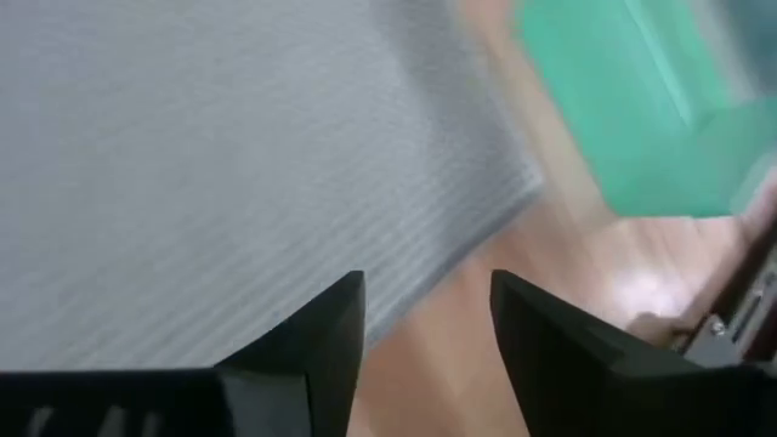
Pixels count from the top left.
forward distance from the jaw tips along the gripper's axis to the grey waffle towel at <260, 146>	0.08 m.
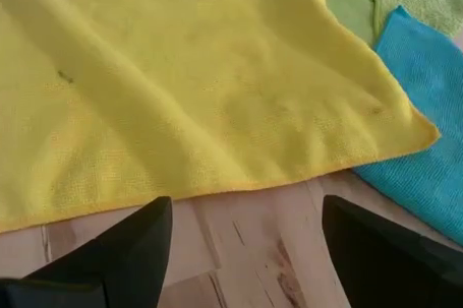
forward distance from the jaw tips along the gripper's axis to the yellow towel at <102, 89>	0.13 m.
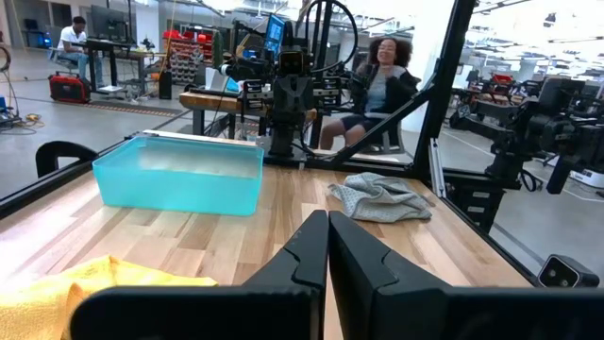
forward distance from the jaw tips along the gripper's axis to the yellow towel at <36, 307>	0.09 m.
